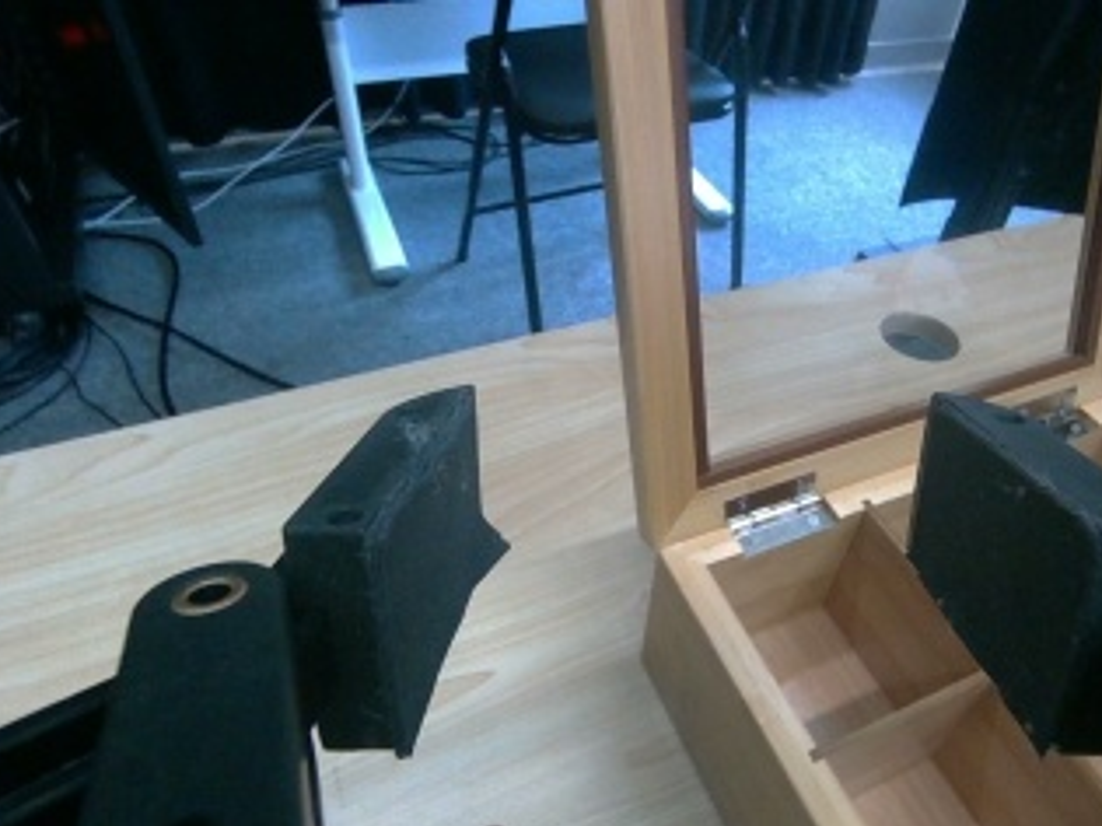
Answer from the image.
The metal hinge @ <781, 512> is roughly 20 mm across.
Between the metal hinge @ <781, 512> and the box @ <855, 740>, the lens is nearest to the box.
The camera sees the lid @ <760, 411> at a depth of 263 mm.
